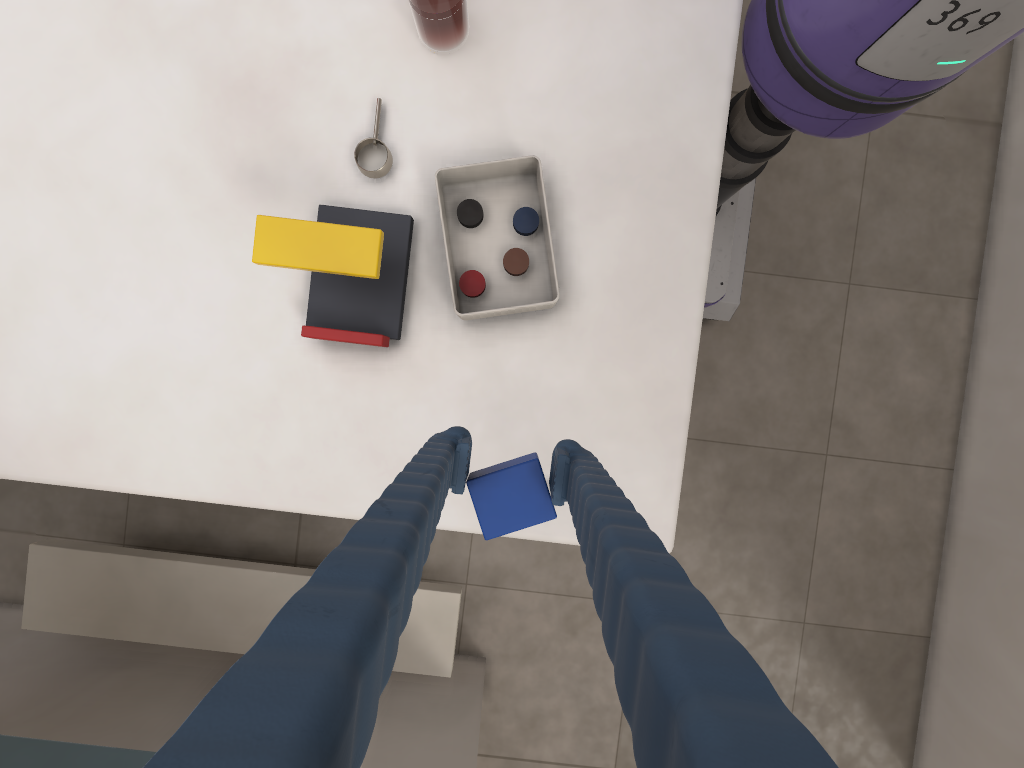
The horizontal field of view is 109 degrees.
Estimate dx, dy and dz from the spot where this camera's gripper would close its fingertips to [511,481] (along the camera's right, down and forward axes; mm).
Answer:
(1, 11, -14)

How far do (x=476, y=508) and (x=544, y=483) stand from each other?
0.056 m

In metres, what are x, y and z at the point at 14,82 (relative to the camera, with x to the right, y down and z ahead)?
(-0.649, -0.393, 0.474)

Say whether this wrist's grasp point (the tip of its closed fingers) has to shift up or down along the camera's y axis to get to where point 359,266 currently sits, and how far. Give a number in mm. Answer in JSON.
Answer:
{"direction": "up", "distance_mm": 186}

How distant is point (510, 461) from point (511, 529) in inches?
2.06

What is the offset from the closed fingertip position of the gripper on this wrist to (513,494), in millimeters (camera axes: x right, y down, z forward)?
(2, 21, -13)

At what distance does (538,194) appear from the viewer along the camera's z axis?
0.472 m

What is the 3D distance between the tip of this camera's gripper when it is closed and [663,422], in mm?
278

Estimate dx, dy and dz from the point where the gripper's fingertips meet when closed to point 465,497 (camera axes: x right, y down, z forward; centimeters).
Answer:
(-6.1, 8.7, 18.9)

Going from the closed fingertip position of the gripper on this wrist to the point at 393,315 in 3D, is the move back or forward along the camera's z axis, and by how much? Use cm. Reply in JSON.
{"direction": "forward", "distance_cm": 17.1}

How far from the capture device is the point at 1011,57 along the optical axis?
1.247 metres

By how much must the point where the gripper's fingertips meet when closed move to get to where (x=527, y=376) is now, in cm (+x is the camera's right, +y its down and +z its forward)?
(2.2, -7.5, 18.7)

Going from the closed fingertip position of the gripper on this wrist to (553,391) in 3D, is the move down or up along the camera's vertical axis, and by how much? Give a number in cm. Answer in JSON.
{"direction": "up", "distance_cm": 5.5}

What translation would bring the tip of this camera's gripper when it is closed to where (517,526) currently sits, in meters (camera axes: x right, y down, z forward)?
(0.005, 0.046, -0.013)

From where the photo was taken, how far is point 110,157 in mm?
476

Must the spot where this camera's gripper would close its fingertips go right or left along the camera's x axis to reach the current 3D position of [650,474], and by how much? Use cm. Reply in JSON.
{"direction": "right", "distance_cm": 18.6}

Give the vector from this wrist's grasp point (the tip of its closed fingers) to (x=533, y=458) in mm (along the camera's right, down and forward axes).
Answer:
(18, -6, -10)

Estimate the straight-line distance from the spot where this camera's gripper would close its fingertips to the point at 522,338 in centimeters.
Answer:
22.5

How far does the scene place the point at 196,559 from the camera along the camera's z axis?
1.065 metres

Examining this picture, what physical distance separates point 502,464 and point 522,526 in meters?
0.050
